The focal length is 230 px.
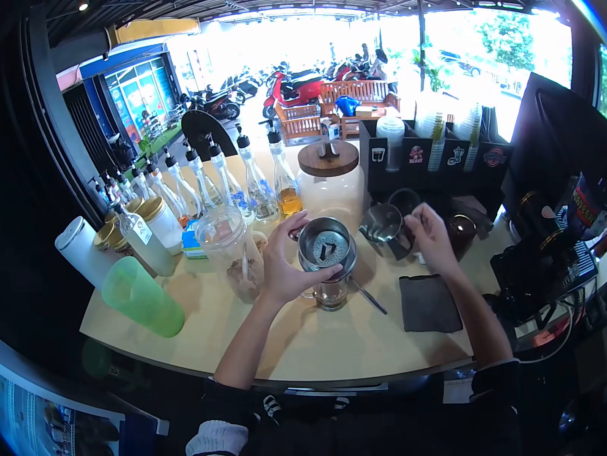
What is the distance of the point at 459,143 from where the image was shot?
0.411 meters

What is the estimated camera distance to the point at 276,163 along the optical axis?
1.789ft

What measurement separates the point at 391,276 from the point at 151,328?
1.760 feet

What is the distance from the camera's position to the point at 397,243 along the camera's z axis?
0.413 m

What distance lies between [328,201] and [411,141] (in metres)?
0.274

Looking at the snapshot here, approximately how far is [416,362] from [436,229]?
33.1cm

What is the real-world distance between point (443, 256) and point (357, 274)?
0.233m

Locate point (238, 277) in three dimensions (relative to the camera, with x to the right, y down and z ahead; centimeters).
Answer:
(-12.0, 9.1, 41.5)

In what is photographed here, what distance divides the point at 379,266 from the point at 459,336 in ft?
0.805

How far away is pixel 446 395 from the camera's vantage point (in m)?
0.673

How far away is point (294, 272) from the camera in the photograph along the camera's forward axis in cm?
31.1

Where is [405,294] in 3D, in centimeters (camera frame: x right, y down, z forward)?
(21.1, 13.5, 43.6)

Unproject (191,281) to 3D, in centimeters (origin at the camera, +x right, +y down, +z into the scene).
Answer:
(-29.3, 13.8, 55.0)

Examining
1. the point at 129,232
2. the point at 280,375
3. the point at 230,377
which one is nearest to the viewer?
the point at 230,377

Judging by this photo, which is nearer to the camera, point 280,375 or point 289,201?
point 280,375

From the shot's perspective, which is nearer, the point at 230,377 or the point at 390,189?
the point at 230,377

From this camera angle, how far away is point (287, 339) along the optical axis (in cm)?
41.8

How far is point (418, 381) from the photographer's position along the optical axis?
0.803 m

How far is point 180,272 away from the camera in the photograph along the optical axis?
0.565 metres

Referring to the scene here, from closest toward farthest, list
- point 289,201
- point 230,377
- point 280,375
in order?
1. point 230,377
2. point 280,375
3. point 289,201

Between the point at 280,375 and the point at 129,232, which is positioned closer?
the point at 280,375

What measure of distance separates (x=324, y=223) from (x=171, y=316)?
1.283 ft

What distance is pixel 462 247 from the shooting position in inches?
16.45
